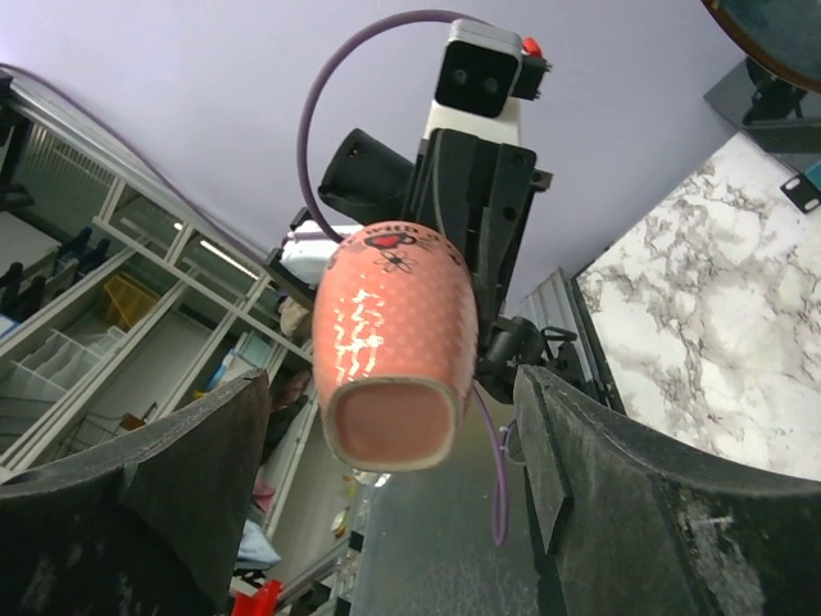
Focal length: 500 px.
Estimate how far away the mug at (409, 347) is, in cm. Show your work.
True size ≈ 5.8 cm
Opposite edges: (313, 347), (476, 347)
Size in the image = 476 - 313 = 163 px
Depth = focal length * true size / size in the image = 500 * 5.8 / 163 = 17.8 cm
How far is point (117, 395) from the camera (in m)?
2.289
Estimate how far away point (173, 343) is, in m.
2.662
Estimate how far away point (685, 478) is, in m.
0.065
